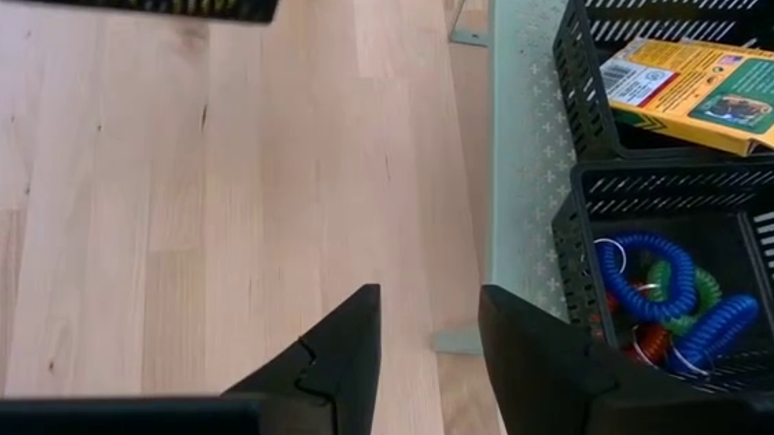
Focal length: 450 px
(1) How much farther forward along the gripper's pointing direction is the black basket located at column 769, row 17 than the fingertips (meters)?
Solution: about 0.213 meters
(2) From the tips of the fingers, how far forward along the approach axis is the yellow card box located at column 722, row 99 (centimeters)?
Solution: about 13.9 centimeters
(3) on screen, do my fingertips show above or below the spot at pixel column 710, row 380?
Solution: above
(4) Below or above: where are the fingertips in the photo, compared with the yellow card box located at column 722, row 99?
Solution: below
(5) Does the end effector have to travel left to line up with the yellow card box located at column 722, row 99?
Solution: no
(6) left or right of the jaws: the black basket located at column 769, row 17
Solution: right
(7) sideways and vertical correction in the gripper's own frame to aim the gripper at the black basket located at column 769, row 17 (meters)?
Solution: right by 0.225 meters, up by 0.083 meters
